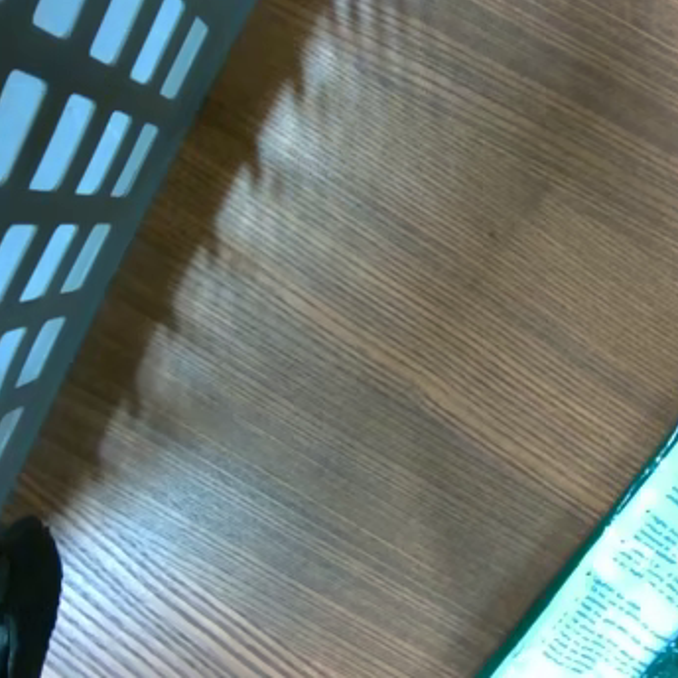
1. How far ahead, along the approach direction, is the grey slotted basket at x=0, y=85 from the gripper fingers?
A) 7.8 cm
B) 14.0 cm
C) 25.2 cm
A) 7.8 cm
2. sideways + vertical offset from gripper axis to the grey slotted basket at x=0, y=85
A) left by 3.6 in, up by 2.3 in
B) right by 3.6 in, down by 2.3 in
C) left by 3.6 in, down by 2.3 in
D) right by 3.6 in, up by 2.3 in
A) left by 3.6 in, up by 2.3 in
